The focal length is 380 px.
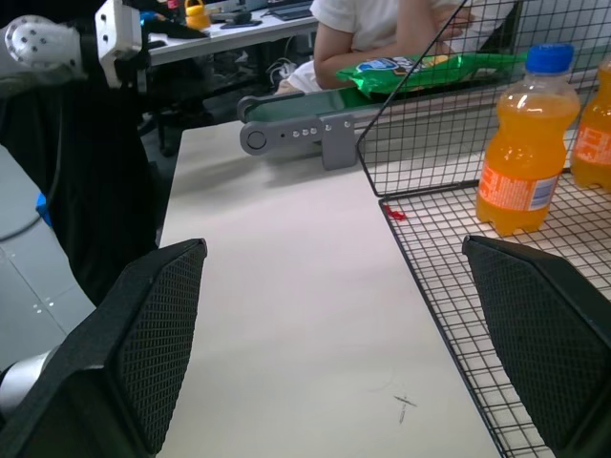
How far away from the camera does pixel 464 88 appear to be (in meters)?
0.481

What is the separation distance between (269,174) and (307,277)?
207 mm

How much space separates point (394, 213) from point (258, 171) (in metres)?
0.205

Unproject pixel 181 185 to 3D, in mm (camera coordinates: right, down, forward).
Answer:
(-163, -57, 515)

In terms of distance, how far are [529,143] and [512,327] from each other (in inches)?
10.80

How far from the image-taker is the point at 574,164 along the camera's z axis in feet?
1.277

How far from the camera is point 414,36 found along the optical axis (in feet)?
2.781

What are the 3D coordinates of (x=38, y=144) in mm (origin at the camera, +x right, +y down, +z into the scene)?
(-491, -155, 699)

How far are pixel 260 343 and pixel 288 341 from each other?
0.072 feet

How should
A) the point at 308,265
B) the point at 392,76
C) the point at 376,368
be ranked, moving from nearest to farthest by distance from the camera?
the point at 376,368 < the point at 308,265 < the point at 392,76

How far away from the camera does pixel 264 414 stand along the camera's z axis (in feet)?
0.798

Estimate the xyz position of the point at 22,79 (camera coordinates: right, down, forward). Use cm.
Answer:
(-28.7, -15.2, 38.4)

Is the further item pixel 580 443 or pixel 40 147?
pixel 40 147

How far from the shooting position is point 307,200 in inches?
17.39

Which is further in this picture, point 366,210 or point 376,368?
point 366,210

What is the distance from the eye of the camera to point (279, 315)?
0.309 metres

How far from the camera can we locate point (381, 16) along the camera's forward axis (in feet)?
2.794

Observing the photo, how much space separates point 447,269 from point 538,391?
10.52 inches

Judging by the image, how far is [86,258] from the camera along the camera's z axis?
0.853 m

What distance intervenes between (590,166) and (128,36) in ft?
1.550

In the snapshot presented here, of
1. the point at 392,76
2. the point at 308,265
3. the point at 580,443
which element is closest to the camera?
the point at 580,443

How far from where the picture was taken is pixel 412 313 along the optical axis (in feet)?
0.961

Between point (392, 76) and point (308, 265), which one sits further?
point (392, 76)
